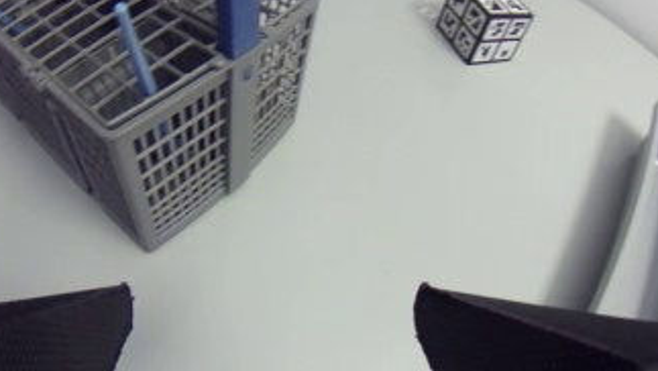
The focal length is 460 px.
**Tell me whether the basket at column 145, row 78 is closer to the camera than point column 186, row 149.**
Yep.

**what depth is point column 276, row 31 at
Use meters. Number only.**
0.211

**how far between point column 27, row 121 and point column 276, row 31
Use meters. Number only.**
0.193

